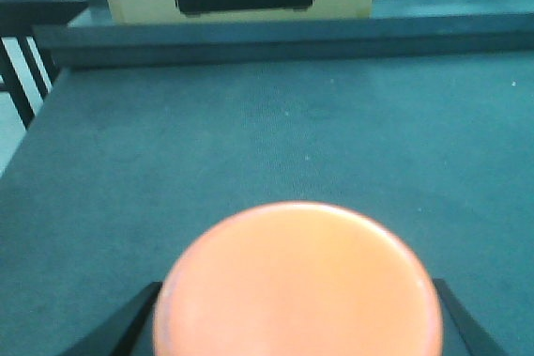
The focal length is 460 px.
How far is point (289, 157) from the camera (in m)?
0.659
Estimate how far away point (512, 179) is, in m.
0.623
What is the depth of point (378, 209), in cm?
58.2
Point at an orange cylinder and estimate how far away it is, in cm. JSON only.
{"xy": [297, 316], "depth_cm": 8.5}
